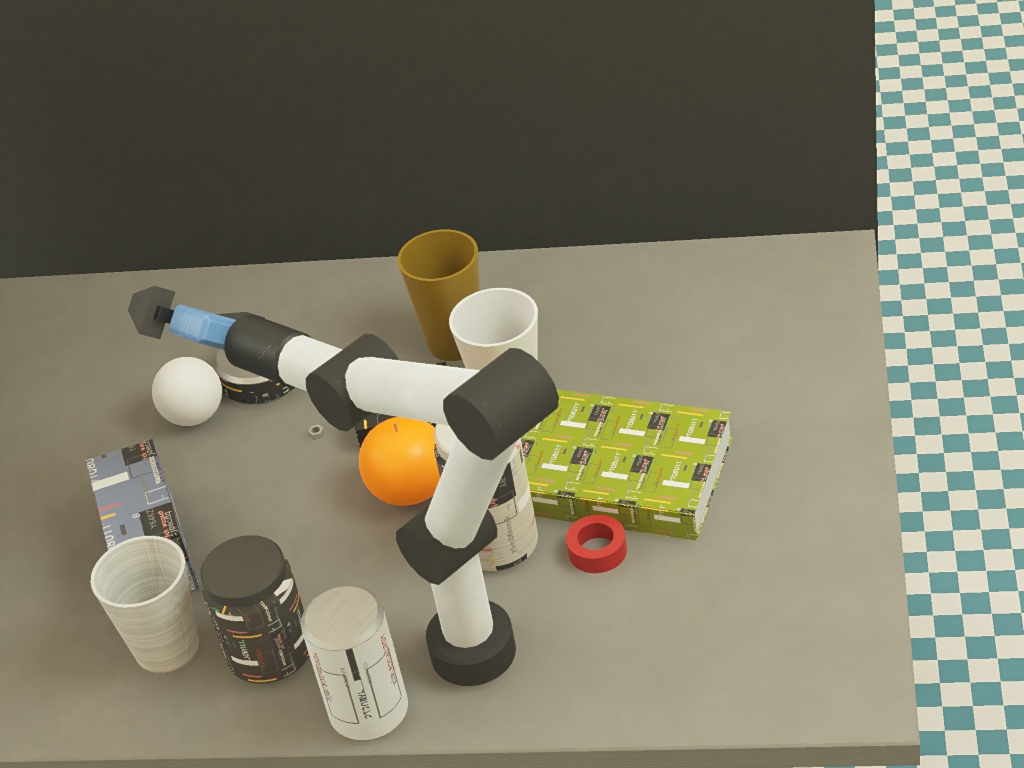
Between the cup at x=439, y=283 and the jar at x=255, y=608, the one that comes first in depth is the jar.
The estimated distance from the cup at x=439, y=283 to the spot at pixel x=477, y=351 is 0.09 m.
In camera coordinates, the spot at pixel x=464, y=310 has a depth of 1.87 m.
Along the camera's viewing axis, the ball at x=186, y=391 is 1.89 m out.
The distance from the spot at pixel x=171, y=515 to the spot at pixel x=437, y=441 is 0.26 m.
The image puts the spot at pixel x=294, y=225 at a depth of 2.25 m.
